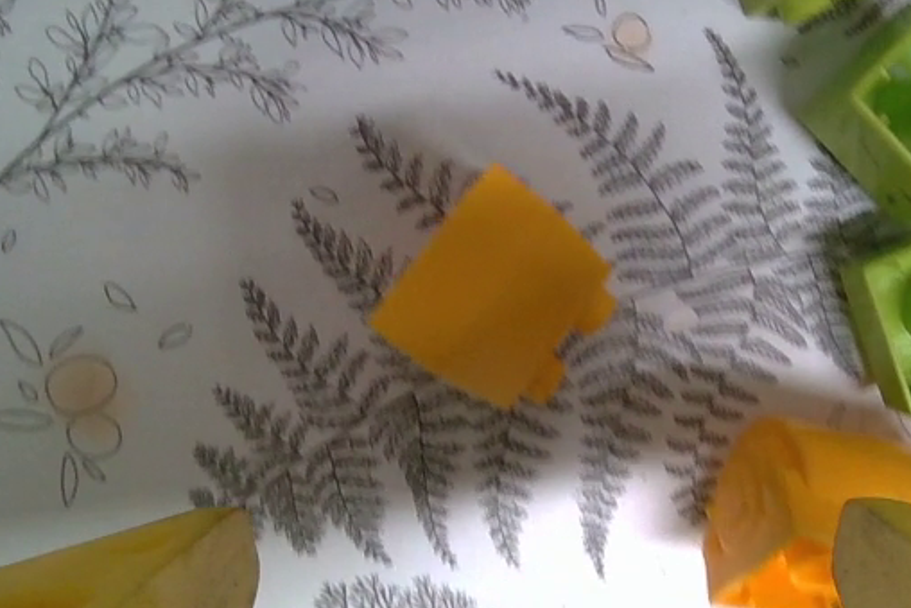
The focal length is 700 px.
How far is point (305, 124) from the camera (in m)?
0.133
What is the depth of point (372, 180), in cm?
13.5
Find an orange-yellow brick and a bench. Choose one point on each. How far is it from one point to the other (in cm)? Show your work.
Orange-yellow brick: pixel (488, 307), depth ~ 11.0 cm
Bench: pixel (221, 205), depth ~ 13.2 cm
Offset in the image plane ~ 5.5 cm
Depth offset = 13.2 - 11.0 = 2.2 cm
Distance = sqrt(offset in the image plane**2 + depth offset**2) = sqrt(5.5**2 + 2.2**2) = 5.9 cm
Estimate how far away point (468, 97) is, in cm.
13.6
